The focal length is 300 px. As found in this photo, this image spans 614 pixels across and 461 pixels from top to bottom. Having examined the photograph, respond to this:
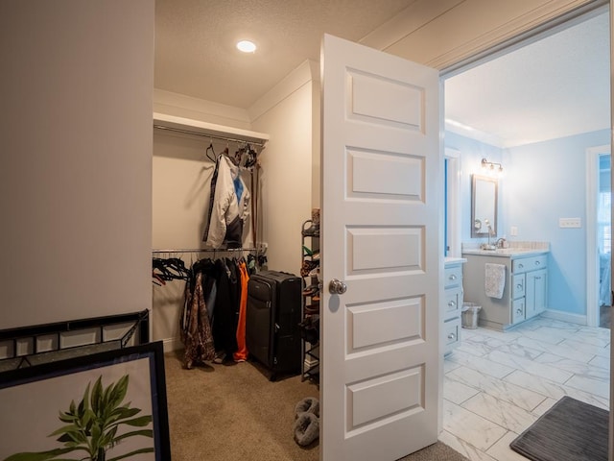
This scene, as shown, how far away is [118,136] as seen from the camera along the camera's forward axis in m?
1.09

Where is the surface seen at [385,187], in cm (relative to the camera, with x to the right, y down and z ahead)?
(39, -21, 150)

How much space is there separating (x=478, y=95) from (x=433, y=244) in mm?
2130

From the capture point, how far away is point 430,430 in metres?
1.65

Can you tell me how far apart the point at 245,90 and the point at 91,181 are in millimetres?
2223

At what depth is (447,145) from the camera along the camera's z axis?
3834 millimetres

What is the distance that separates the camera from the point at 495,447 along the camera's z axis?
5.50 ft

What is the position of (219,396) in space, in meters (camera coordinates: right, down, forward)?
(-0.63, 1.19, 2.14)

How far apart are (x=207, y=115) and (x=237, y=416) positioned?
281 cm

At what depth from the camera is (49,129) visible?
99 centimetres

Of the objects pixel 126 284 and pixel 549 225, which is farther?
pixel 549 225

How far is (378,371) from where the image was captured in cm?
147

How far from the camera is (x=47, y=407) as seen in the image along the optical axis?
2.89 feet

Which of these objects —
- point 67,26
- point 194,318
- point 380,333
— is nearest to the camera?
point 67,26

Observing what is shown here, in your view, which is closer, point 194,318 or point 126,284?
point 126,284

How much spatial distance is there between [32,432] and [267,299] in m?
1.64

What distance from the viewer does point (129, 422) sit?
0.98 metres

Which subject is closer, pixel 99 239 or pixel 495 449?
pixel 99 239

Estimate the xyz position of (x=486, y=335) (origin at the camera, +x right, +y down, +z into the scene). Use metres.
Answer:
(2.11, 1.23, 3.49)

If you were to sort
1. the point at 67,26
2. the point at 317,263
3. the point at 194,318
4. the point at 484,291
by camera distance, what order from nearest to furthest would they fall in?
the point at 67,26 → the point at 317,263 → the point at 194,318 → the point at 484,291

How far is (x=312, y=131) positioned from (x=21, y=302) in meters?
2.04

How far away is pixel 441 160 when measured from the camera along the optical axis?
5.74ft

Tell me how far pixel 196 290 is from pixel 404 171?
2017mm
